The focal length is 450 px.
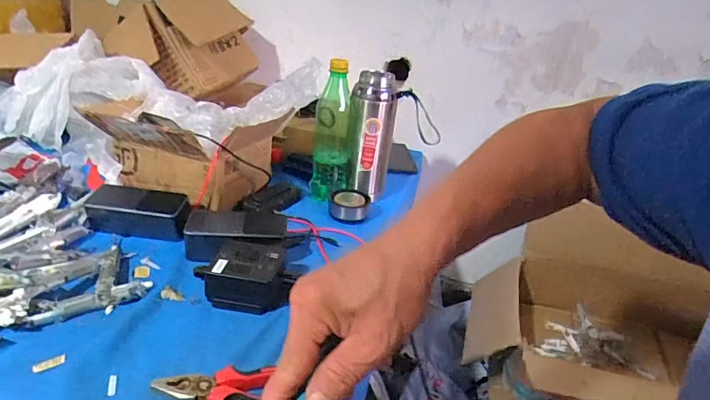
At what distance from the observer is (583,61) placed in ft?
3.31

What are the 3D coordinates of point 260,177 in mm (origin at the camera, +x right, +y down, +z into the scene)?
(-160, -38, 761)

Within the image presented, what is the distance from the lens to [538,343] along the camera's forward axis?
1004mm

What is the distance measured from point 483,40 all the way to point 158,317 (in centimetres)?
82.5

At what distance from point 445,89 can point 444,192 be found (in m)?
0.77

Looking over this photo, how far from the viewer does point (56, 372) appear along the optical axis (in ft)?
1.36

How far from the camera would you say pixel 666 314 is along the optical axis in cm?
102.0

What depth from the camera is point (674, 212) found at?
325mm

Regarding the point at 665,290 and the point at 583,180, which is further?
the point at 665,290

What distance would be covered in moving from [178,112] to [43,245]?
328mm

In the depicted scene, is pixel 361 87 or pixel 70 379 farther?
pixel 361 87

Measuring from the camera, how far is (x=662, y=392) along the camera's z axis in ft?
2.29

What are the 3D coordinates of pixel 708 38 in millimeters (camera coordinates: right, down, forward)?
(689, -315, 880)

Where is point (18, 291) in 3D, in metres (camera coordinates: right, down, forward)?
(-0.340, 0.092, 0.455)

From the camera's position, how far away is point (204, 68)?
2.887ft

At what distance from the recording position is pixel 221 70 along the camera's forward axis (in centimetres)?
91.1

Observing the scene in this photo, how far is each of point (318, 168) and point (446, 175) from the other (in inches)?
17.54

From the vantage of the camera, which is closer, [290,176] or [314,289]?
[314,289]

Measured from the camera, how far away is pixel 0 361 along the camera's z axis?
41.8 cm

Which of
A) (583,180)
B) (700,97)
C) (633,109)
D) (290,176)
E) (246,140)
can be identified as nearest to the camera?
(700,97)

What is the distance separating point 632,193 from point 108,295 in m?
0.52

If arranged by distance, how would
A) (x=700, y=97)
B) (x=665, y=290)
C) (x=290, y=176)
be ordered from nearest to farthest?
(x=700, y=97) → (x=290, y=176) → (x=665, y=290)

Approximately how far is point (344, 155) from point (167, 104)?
0.33 m
